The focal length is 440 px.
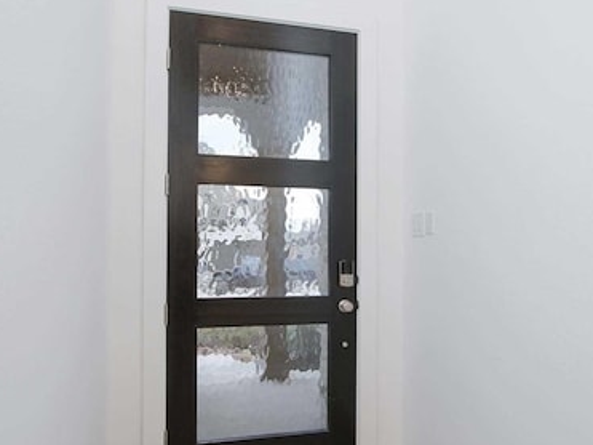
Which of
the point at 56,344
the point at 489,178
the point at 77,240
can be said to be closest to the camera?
the point at 56,344

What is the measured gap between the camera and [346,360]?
2.22m

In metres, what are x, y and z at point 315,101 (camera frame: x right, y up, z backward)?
(0.10, 0.62, -2.29)

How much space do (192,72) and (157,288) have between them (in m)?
1.03

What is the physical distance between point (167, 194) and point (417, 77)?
1379 millimetres

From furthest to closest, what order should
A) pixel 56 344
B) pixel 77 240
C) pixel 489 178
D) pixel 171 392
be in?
pixel 171 392 > pixel 489 178 > pixel 77 240 > pixel 56 344

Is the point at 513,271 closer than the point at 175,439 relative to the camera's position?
Yes

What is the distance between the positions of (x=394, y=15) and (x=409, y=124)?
0.61 meters

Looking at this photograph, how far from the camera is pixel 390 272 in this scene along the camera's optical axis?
2296 mm

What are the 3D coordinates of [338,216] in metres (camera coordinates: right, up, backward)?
(0.22, 0.02, -2.25)

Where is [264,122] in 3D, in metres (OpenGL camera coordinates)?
(-0.15, 0.49, -2.20)

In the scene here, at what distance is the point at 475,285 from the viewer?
176cm

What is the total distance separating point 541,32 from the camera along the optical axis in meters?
1.51

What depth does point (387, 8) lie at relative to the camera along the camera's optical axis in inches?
94.8

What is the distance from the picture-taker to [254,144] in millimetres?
2187

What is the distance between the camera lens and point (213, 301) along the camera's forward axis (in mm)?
2092

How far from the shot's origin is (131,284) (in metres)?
2.00

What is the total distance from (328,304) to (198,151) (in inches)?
38.8

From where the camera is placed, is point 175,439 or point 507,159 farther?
point 175,439

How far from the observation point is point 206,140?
2142 millimetres

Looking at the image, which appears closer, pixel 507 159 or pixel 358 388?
pixel 507 159

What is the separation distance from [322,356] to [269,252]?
1.97 feet

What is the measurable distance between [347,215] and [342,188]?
0.14 meters
